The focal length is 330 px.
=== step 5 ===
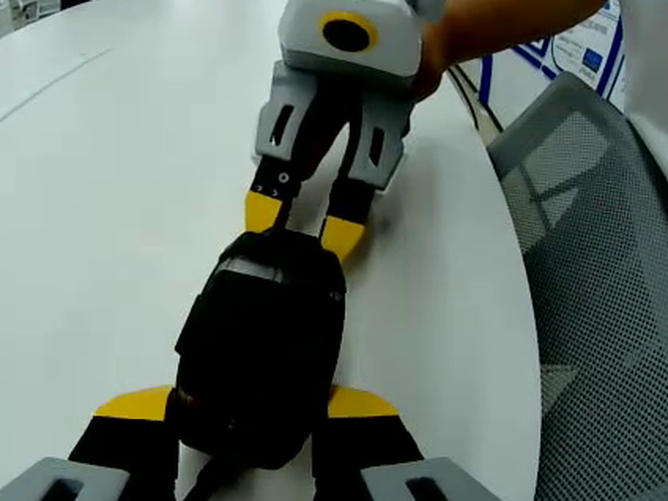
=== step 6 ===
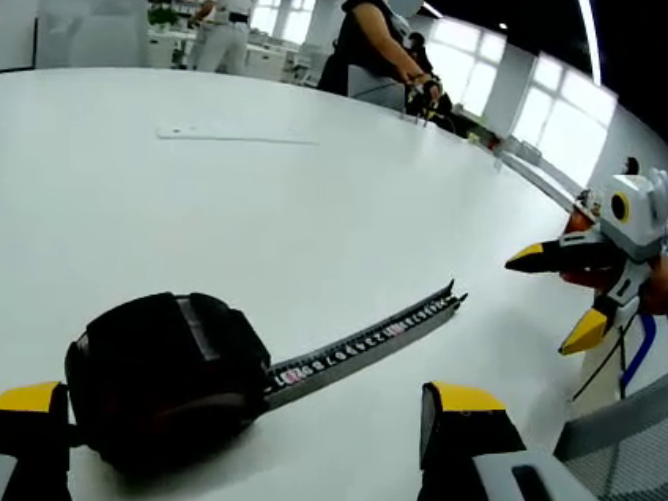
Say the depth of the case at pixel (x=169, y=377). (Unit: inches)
about 3.6 inches
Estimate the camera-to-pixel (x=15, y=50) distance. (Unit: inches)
about 78.3 inches
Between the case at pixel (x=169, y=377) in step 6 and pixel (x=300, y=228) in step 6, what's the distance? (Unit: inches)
about 10.4 inches
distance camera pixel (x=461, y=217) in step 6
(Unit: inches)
about 23.1 inches
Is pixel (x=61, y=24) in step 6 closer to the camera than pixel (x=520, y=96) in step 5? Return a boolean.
true
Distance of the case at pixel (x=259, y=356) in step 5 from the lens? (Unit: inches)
about 3.1 inches
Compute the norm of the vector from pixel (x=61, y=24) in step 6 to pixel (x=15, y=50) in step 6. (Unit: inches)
about 141.0 inches
